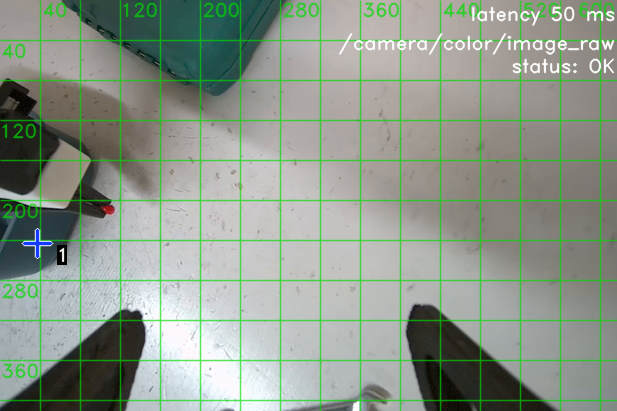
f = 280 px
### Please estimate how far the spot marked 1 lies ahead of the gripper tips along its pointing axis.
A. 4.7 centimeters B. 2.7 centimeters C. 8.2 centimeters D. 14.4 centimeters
D.

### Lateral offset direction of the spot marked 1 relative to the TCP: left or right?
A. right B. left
B.

